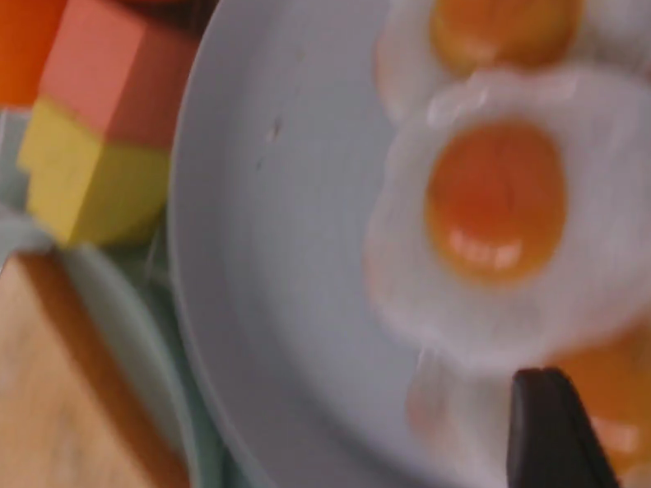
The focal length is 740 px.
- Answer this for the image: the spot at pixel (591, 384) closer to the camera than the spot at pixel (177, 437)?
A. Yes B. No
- A
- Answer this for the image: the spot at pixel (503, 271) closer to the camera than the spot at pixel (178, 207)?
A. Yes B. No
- A
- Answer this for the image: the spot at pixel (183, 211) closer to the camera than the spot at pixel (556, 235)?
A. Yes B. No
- B
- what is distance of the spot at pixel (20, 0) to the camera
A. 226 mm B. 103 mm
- A
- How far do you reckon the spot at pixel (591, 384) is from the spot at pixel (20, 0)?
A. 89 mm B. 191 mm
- B
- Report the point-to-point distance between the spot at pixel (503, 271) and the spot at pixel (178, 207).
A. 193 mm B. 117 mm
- B
